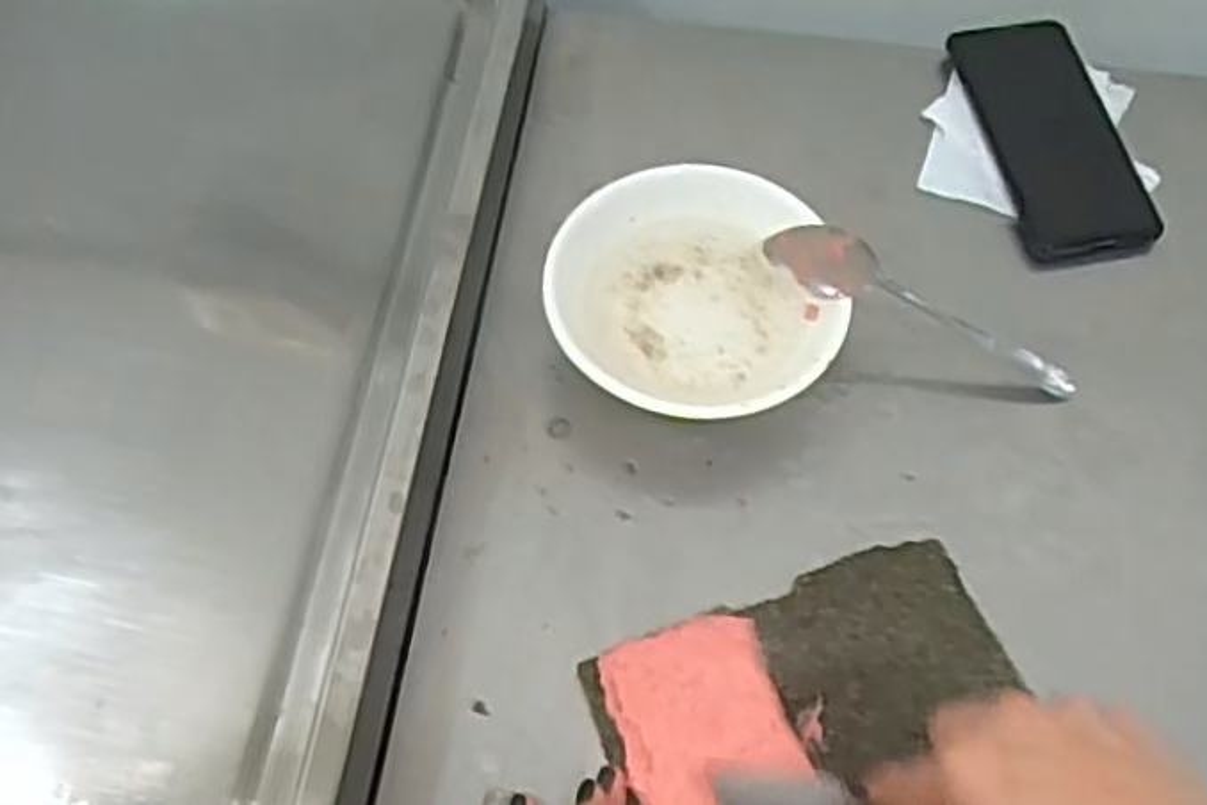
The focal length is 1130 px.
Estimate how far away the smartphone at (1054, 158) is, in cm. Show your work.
Edge pixels: (1010, 24), (1103, 261)
Actual size across the line of sight ≈ 14.8 cm
Size in pixels = sqrt((1103 - 1010)^2 + (261 - 24)^2) = 255 px
Distance = focal length * actual size / size in pixels = 1130 * 14.8 / 255 = 65.6 cm
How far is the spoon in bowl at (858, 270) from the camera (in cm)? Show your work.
Edge pixels: (768, 237), (1076, 390)
Actual size across the line of sight ≈ 17.4 cm
Size in pixels = sqrt((1076 - 768)^2 + (390 - 237)^2) = 344 px
Distance = focal length * actual size / size in pixels = 1130 * 17.4 / 344 = 57.2 cm
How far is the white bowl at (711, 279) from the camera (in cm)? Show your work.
Edge pixels: (541, 302), (853, 302)
Actual size across the line of sight ≈ 15.5 cm
Size in pixels = 853 - 541 = 312 px
Distance = focal length * actual size / size in pixels = 1130 * 15.5 / 312 = 56.1 cm
